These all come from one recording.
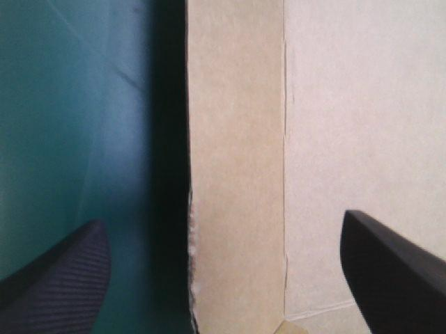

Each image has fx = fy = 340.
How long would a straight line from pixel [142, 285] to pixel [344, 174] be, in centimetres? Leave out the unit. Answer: 15.0
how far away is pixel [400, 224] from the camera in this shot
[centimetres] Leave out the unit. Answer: 25.7
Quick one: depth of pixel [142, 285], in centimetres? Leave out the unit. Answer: 19.1
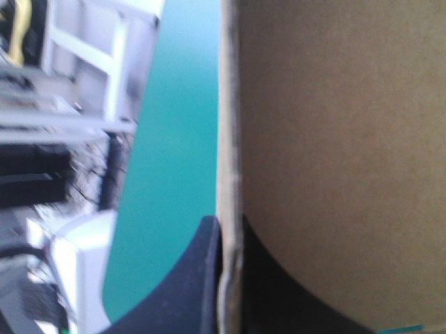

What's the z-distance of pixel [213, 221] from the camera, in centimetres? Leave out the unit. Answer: 11.0
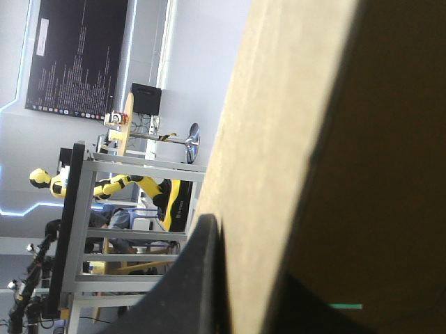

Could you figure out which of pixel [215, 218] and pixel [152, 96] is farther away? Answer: pixel [152, 96]
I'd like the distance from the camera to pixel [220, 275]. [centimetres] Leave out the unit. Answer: 9.1
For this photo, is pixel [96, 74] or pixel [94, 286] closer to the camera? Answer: pixel [94, 286]
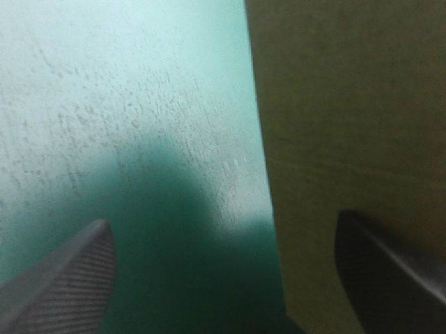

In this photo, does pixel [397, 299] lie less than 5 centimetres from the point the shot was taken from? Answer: no
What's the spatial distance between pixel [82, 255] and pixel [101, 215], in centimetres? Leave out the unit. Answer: 21.7
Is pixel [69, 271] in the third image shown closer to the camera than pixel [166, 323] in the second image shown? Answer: no
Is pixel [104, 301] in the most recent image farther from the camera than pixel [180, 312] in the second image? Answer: yes
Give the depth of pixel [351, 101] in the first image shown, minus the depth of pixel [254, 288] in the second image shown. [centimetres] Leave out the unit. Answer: 17.1
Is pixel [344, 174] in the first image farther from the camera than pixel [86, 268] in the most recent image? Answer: yes
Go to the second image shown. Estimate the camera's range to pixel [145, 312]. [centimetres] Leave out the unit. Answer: 6.6
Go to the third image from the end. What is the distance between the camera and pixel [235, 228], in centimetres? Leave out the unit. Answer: 10.3
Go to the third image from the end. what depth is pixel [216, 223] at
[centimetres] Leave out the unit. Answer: 10.9
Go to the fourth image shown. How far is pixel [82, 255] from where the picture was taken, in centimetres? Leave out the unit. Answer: 9.5
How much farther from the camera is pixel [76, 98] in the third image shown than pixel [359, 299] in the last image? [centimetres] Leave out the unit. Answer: 464.7
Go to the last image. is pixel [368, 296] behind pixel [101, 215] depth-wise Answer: no
